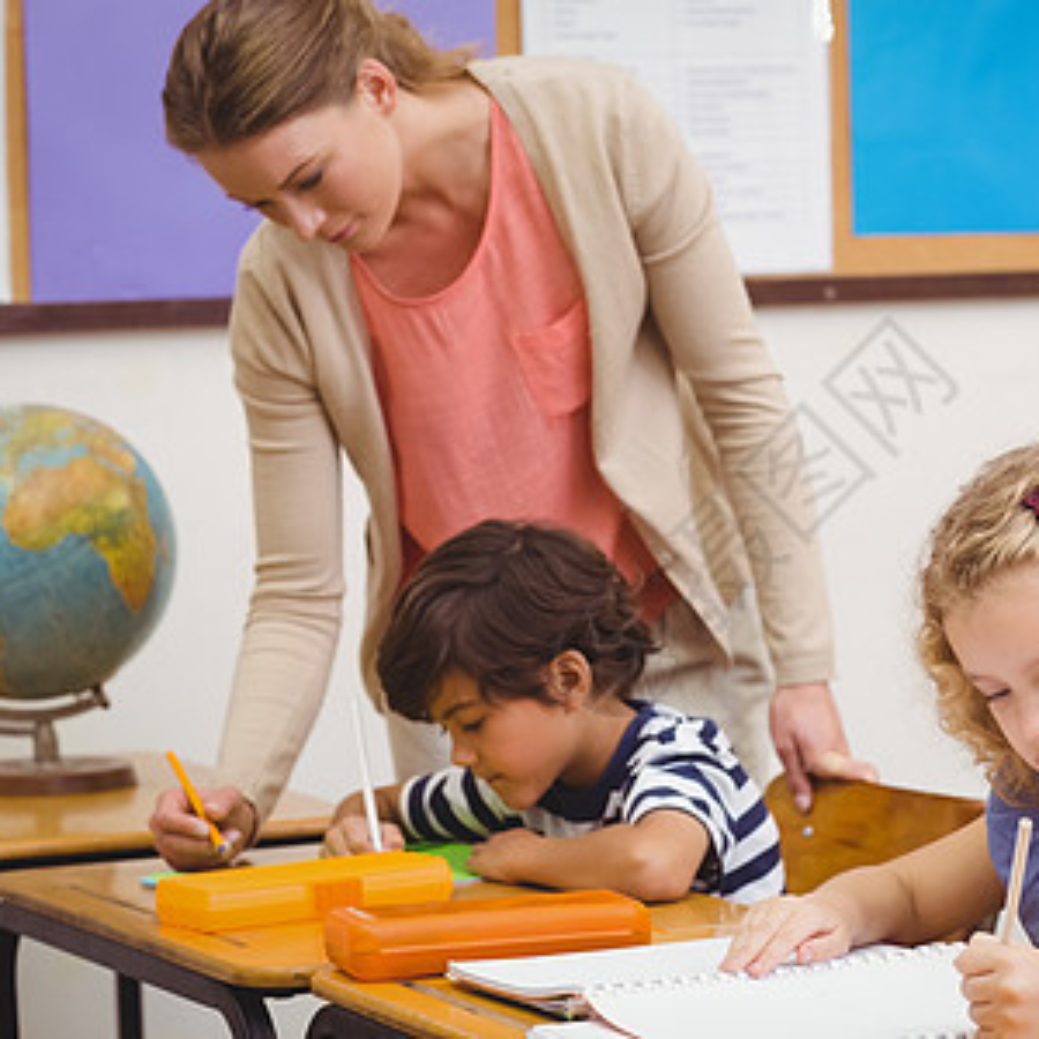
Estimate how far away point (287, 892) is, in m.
3.104
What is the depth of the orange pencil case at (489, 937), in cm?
290.3
